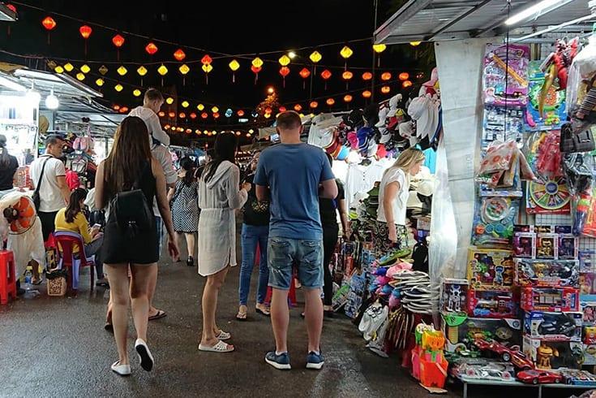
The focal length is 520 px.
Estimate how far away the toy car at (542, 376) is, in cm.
370.1
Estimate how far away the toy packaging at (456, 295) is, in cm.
407.8
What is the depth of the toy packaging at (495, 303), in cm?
410.9
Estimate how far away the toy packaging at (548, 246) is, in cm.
395.5
